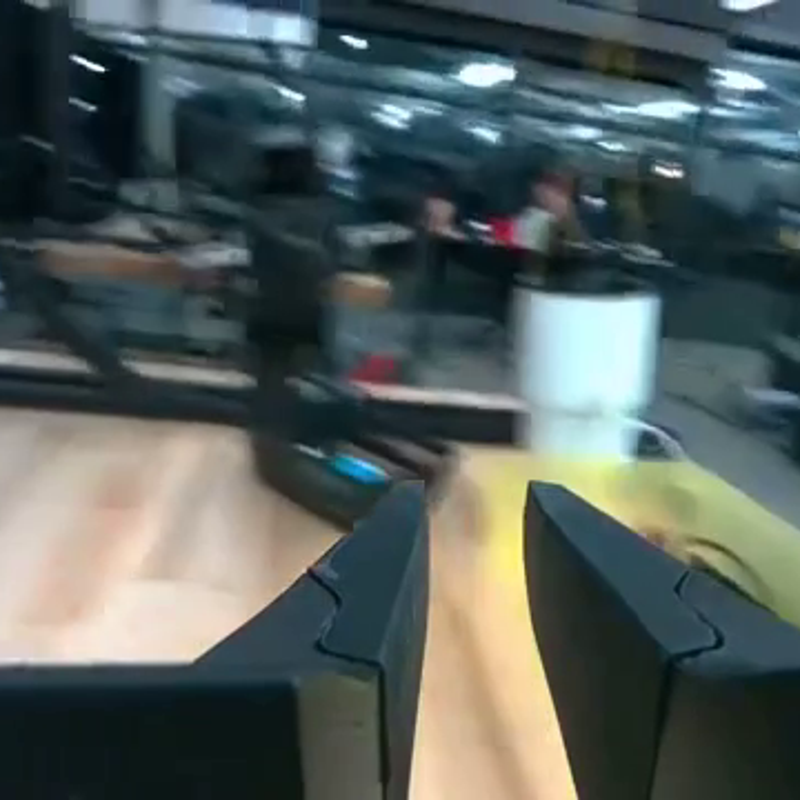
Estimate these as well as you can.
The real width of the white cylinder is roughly 10.8 centimetres.
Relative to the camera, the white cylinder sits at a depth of 54.8 centimetres.
